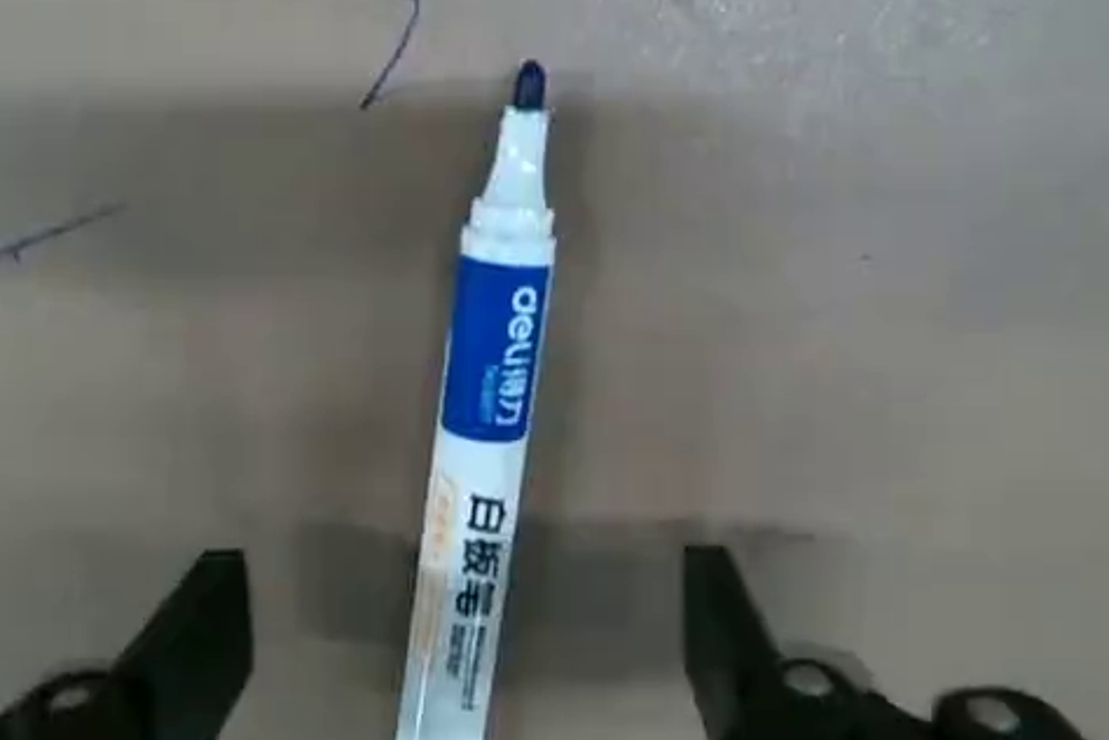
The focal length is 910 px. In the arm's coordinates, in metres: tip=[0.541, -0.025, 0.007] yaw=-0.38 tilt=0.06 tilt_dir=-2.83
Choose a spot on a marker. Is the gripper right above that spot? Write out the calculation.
Marker: at (497, 338)
Spot straight below the gripper: (472, 567)
Gap right in the picture ≈ 0.005 m
Gap up in the picture ≈ 0.044 m
Picture right, in the arm's axes = (cos(yaw), sin(yaw)) = (cos(-0.38), sin(-0.38)) = (0.929, -0.371)
Picture up, in the arm's axes = (-sin(yaw), cos(yaw)) = (0.371, 0.929)
Move = gap right × picture right + gap up × picture up = 0.005 × (0.929, -0.371) + 0.044 × (0.371, 0.929) = (0.021, 0.039) m
New position = tip + move = (0.541, -0.025) + (0.021, 0.039) = (0.562, 0.014) m
Distance to move = √(0.021² + 0.039²) = 0.044 m
Lined up (within 0.02 m)? 0.044 ≥ 0.02, so no
